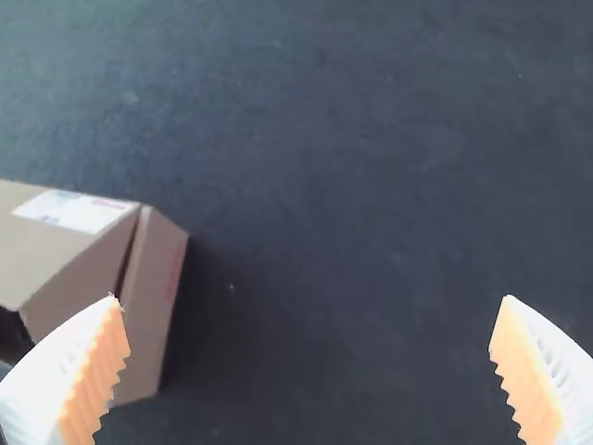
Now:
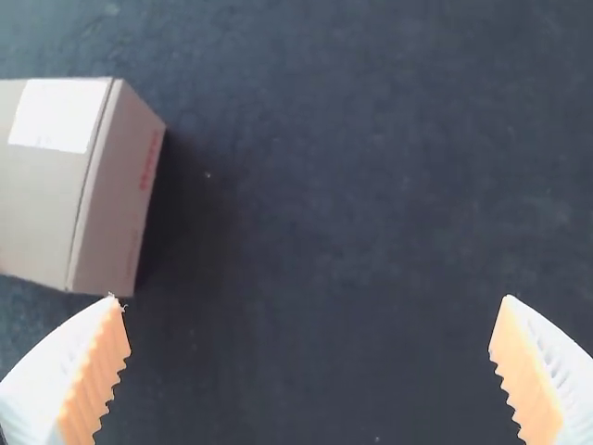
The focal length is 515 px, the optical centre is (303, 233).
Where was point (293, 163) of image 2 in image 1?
[314, 281]
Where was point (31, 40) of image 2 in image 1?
[44, 116]
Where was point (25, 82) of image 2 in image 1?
[46, 189]
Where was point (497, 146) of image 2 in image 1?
[510, 264]
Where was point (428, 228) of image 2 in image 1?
[439, 346]
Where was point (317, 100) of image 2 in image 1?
[339, 217]
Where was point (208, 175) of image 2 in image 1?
[231, 287]
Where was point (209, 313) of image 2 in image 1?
[232, 418]
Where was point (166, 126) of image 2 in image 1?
[189, 236]
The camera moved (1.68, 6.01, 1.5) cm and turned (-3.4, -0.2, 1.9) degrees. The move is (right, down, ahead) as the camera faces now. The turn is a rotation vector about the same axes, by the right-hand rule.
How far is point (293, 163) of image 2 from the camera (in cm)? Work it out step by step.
In image 1: (314, 281)
Lens distortion: small
With the camera's turn undone = (314, 281) rotated by (3.4, 0.2, -1.9) degrees = (317, 250)
Parallax in y = 250 - 163 = 87 px
Pixels from centre = 250 - 233 = 17 px
Depth = (focal length × move down - pixels from centre × move ahead) / parallax = (515 × 6.01 - 17 × 1.5) / 87 = (3095.15 - 25.5) / 87 = 3069.65 / 87 = 35.3 cm
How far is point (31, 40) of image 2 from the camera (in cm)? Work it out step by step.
In image 1: (44, 116)
Lens distortion: too large to triangulate
Depth by eye ≈ 39.1 cm
